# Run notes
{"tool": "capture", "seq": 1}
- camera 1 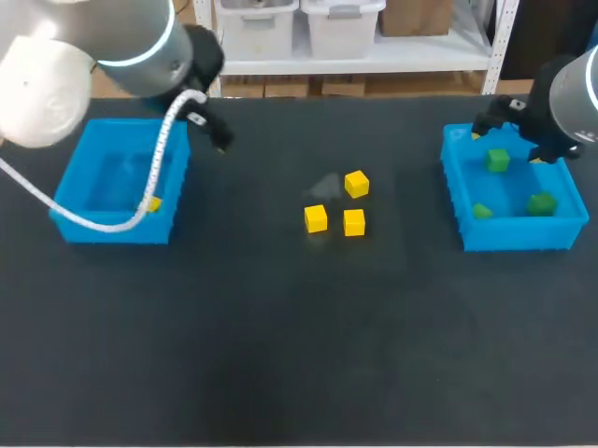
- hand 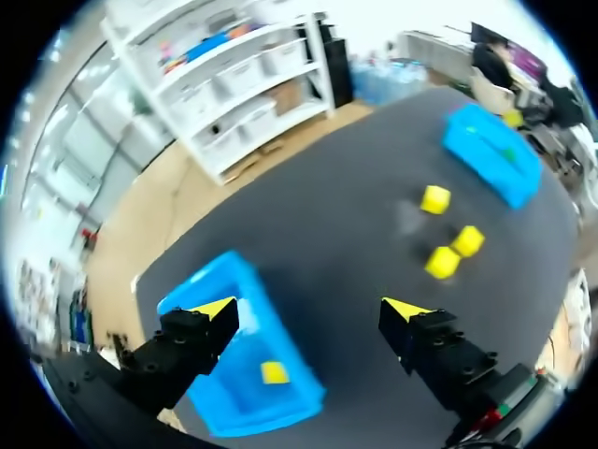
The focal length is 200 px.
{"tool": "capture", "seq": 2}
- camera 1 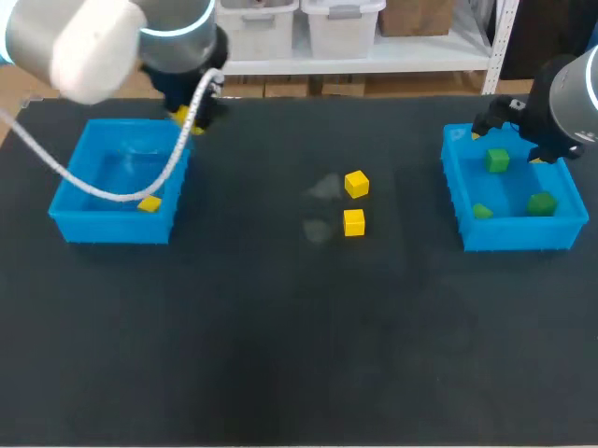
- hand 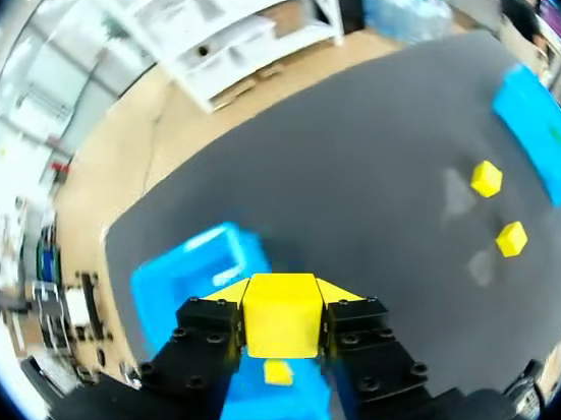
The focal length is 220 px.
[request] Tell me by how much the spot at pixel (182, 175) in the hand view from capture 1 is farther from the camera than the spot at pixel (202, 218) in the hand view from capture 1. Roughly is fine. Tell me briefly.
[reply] 50 in.
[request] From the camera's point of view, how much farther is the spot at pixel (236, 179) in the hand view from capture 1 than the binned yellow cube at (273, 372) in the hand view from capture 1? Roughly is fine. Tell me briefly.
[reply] 48 in more distance.
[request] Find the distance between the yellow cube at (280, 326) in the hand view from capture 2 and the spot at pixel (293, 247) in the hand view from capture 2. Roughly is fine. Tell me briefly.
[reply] Close to 6 in.
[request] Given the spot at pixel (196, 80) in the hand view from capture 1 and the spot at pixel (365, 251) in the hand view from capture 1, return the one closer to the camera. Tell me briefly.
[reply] The spot at pixel (365, 251) in the hand view from capture 1 is closest.
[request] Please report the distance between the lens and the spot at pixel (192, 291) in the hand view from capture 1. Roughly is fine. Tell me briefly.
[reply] Approximately 10 in.
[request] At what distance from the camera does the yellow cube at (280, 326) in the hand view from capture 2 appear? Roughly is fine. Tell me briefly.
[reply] About 3 in.
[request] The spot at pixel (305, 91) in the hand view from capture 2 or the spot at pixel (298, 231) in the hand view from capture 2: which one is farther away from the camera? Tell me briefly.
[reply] Farther: the spot at pixel (305, 91) in the hand view from capture 2
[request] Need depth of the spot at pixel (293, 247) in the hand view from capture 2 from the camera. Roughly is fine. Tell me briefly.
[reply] Looks like 10 in.
